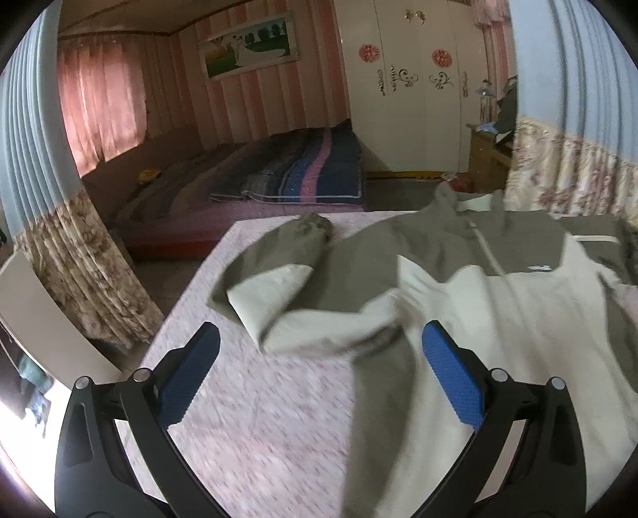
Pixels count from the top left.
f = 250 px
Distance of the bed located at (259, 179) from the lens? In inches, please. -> 55.9 in
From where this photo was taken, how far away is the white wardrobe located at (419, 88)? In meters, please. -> 1.940 m
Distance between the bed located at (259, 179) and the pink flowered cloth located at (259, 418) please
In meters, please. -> 1.387 m
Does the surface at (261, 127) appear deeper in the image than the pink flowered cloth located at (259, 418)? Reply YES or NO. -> YES
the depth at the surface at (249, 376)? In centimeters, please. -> 27.0 cm
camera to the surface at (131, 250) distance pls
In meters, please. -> 1.797 m
